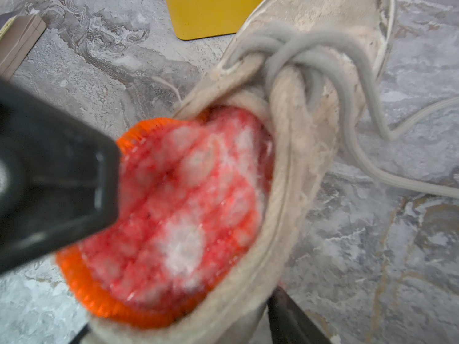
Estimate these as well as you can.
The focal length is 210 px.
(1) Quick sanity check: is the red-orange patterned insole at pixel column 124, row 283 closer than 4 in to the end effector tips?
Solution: Yes.
